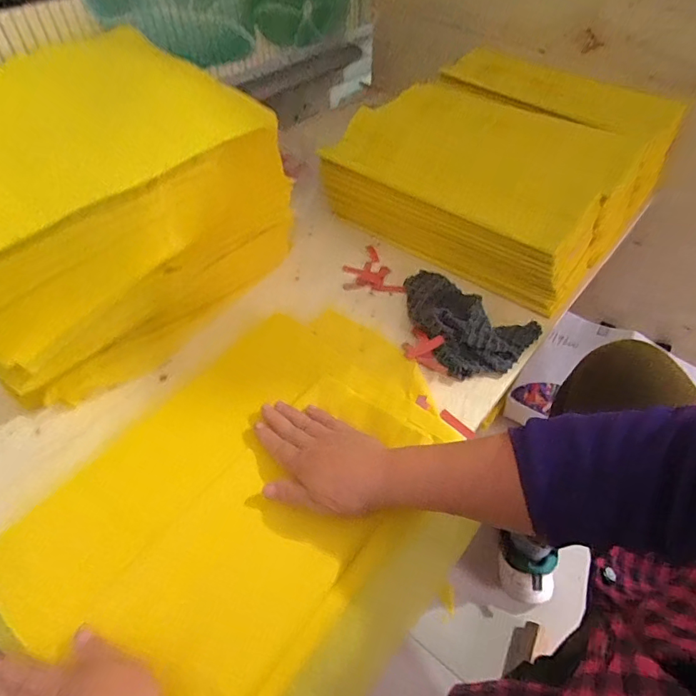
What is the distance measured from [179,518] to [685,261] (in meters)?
0.931

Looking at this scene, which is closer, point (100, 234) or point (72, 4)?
point (100, 234)

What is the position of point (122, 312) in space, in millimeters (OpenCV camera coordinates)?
(-238, -37, 521)

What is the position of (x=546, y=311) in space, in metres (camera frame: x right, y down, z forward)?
(0.259, -0.046, 0.595)

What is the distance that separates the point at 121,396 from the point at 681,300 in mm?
966

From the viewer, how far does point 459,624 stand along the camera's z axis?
73.4 centimetres

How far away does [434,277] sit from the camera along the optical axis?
61.3 centimetres

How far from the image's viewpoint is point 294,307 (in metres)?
0.611

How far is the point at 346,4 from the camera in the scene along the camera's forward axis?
94.1 cm

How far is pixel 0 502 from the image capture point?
0.468 metres

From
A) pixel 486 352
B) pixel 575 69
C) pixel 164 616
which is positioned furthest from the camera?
pixel 575 69

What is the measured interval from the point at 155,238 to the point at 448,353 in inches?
13.32

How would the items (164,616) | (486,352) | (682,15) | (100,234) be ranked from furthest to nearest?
(682,15) > (486,352) > (100,234) > (164,616)

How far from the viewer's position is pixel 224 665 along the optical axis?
34.8 centimetres

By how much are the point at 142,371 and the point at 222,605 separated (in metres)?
0.290

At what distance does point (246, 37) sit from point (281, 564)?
0.807 m

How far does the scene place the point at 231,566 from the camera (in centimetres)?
40.5

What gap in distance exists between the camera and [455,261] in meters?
0.637

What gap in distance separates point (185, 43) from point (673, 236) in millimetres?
870

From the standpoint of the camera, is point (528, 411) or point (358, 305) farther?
point (528, 411)

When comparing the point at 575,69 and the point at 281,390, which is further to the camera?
the point at 575,69

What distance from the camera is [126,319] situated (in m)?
0.529

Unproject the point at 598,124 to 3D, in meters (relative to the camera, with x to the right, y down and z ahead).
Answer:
(0.373, -0.331, 0.687)
